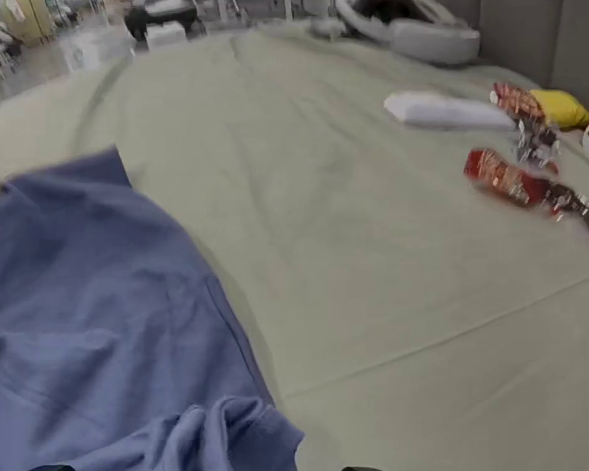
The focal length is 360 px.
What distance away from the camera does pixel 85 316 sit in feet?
0.528

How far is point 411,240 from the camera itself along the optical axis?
21.8 centimetres

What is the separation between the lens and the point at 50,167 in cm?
22.2

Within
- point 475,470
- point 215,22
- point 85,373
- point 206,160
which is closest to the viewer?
point 475,470

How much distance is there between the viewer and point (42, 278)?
178 mm

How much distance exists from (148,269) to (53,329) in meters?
0.063

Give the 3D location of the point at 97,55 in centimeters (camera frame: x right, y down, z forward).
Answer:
(-190.9, -205.4, 318.6)

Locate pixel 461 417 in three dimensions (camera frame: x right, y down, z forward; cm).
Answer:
(8.0, 7.5, 13.9)

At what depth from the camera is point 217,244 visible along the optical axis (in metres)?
0.212

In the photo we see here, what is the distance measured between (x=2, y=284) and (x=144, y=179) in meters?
0.136

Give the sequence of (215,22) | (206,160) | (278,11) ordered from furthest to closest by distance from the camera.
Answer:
1. (278,11)
2. (215,22)
3. (206,160)

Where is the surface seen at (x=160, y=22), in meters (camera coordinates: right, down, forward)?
(-1.129, -2.151, 3.006)

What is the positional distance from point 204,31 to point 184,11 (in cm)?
31.6

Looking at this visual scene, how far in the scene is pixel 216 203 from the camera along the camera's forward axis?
0.241 metres

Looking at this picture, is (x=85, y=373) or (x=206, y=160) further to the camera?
(x=206, y=160)

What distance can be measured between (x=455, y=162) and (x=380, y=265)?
0.486 ft

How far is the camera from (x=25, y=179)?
0.201 m

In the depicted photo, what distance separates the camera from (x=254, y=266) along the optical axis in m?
0.199

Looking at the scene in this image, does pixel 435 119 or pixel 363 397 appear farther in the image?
pixel 435 119

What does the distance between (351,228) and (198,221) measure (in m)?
0.097

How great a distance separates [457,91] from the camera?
41.5 centimetres

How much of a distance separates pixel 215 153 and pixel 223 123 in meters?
0.058

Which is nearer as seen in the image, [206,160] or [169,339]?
[169,339]
